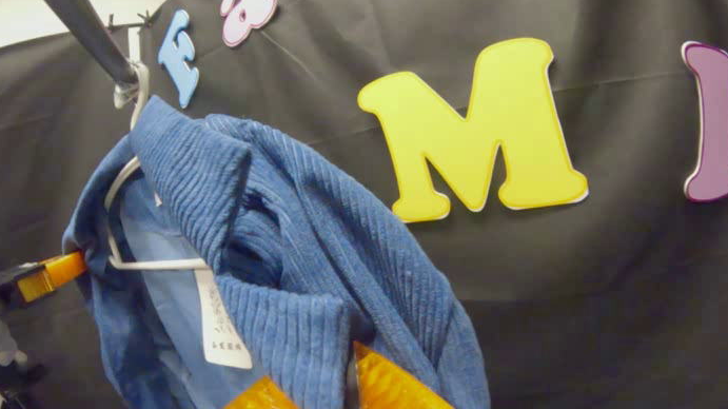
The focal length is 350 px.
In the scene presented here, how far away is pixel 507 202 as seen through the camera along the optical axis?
19.94 inches

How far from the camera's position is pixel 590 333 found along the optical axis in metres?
0.474

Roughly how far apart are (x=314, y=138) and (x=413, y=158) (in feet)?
0.756

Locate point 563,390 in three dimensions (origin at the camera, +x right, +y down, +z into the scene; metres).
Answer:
(0.438, 0.437, 0.514)

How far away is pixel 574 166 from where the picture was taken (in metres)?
0.439

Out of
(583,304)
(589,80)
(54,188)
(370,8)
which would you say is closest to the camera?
(589,80)

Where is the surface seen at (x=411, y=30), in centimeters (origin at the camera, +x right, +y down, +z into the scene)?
(9.4, -36.2, 53.5)

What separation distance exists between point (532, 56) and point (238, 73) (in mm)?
694

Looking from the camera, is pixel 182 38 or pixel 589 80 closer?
pixel 589 80

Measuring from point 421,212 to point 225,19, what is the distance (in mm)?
796

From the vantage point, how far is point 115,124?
0.884 meters

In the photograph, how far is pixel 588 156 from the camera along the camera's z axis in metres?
0.424

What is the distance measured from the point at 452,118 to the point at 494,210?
0.599 ft

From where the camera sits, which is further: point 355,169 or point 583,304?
point 355,169

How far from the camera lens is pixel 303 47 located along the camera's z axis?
661 millimetres

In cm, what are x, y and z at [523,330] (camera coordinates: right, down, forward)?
(29.9, 25.8, 53.0)

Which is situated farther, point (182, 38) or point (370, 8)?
point (182, 38)

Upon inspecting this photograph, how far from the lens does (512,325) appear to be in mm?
537

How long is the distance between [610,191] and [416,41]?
0.432 metres

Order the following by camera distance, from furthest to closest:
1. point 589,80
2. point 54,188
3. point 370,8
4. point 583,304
point 54,188, point 370,8, point 583,304, point 589,80

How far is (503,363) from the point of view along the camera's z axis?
21.95 inches

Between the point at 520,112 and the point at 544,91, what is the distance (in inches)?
2.20

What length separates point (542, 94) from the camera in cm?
43.7
